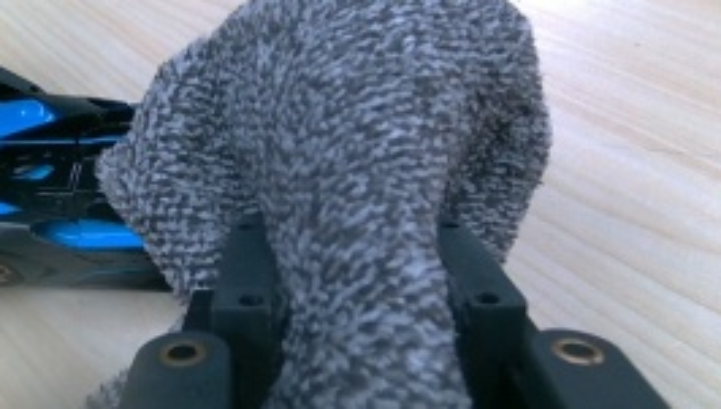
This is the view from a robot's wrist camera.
How far back from the lens is the cloth near column 356, row 104? Roughly is fine. -> 8 centimetres.
Work out which of the surface at column 697, row 93 and the car near column 25, row 171 is closer to the camera. -> The car near column 25, row 171.
As seen in the photo, which lies farther from the camera: the surface at column 594, row 9 or the surface at column 163, row 120? -> The surface at column 594, row 9.
Compared with the surface at column 161, row 25, is the surface at column 115, row 234 farther from the camera? Yes or no? -> No.
Which is further off, the surface at column 52, row 20 or the surface at column 248, row 356? -> The surface at column 52, row 20.
